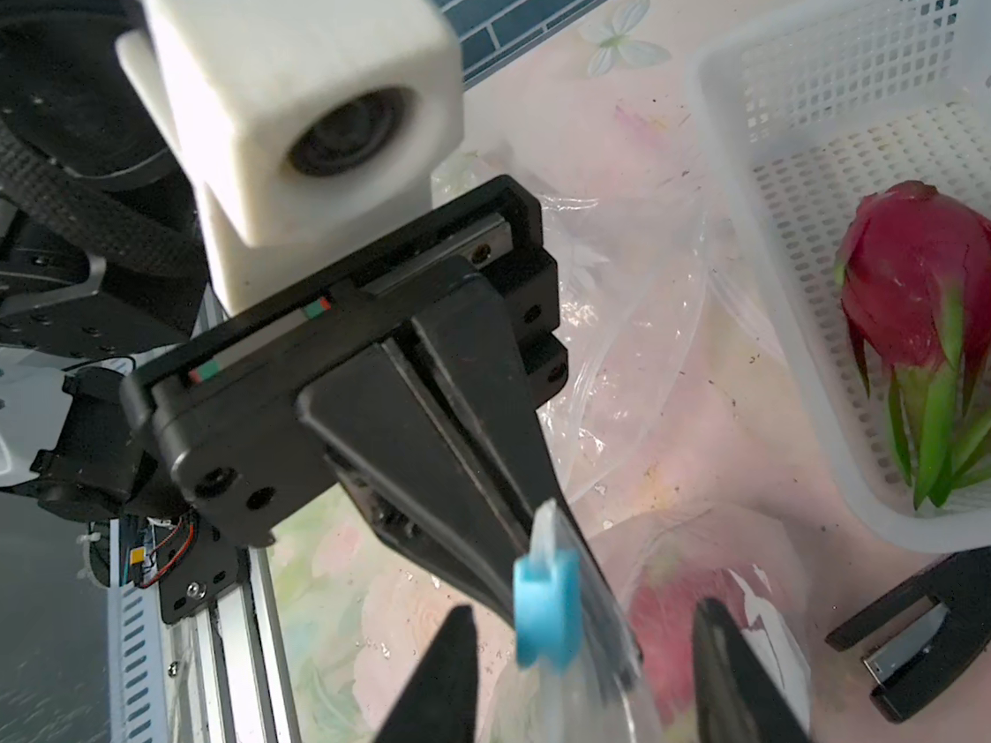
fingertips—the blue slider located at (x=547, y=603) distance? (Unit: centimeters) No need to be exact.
roughly 1cm
